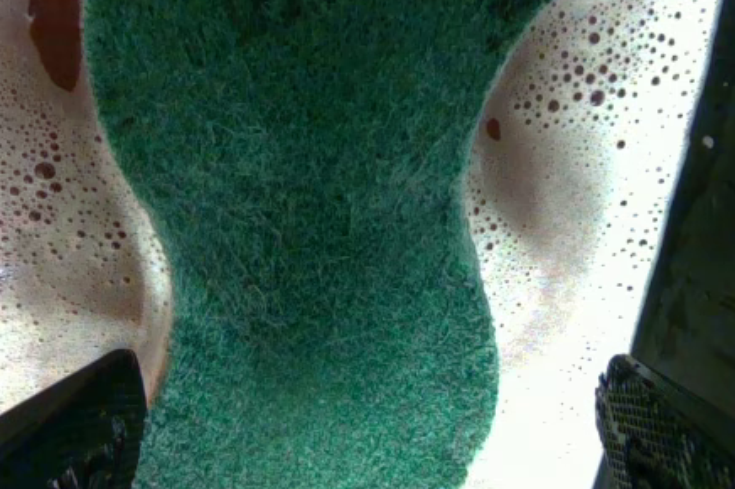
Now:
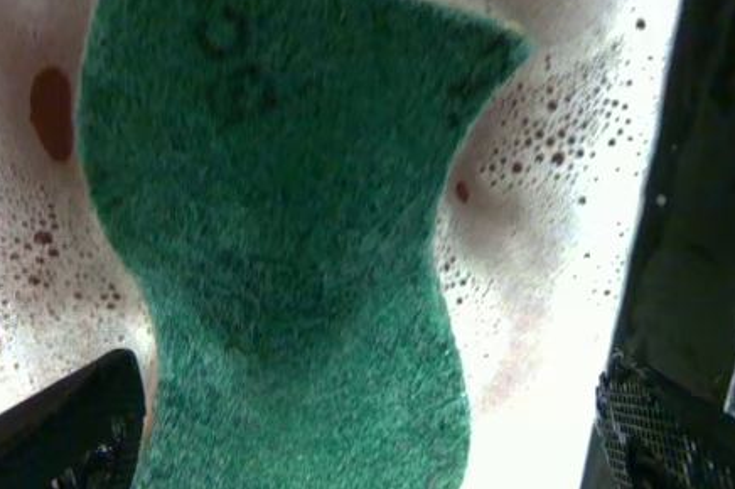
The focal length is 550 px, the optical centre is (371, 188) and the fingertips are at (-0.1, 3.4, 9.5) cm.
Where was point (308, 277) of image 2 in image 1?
[334, 209]
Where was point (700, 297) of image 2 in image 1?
out of view
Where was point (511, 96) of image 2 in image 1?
[551, 28]
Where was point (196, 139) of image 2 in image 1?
[213, 52]
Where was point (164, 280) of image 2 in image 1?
[179, 212]
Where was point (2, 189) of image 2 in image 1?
[1, 117]
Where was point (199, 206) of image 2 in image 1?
[217, 128]
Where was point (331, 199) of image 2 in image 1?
[360, 124]
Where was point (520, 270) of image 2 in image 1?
[553, 216]
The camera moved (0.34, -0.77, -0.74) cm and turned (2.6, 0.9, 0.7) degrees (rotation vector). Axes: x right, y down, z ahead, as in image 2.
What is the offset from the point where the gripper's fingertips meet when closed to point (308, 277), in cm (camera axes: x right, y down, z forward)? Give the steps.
In image 1: (334, 209)
Lens distortion: small
Corrected for the turn = (334, 209) rotated by (-2.6, -0.9, -0.7) degrees = (326, 235)
Disparity in y = 235 - 277 = -42 px
Pixels from centre = 235 - 188 = 47 px
Depth = (focal length * move down - pixels from centre * move ahead) / disparity = (550 * (-0.77) - 47 * (-0.74)) / (-42) = (-423.5 - (-34.78)) / (-42) = -388.72 / (-42) = 9.3 cm
Right of the camera = (x - centre x) * depth / focal length = (308 - 371) * 9.3 / 550 = -1.1 cm
Down from the camera = (y - centre y) * depth / focal length = (277 - 188) * 9.3 / 550 = 1.5 cm
From the fingertips = (right, down, depth) - fingertips = (-1.1, 1.5, 9.3) - (-0.1, 3.4, 9.5) = (-1.0, -1.9, -0.2) cm
Would closing now pinch that exact spot? maybe
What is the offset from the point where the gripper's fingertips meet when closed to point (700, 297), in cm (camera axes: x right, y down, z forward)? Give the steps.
In image 1: out of view, so can't triangulate
Depth ≈ 11.3 cm
Right of the camera = (x - centre x) * depth / focal length = (700 - 371) * 11.3 / 550 = 6.8 cm
Down from the camera = (y - centre y) * depth / focal length = (297 - 188) * 11.3 / 550 = 2.2 cm
From the fingertips = (right, down, depth) - fingertips = (6.8, 2.2, 11.3) - (-0.1, 3.4, 9.5) = (6.9, -1.2, 1.8) cm
Would closing now pinch that exact spot? no
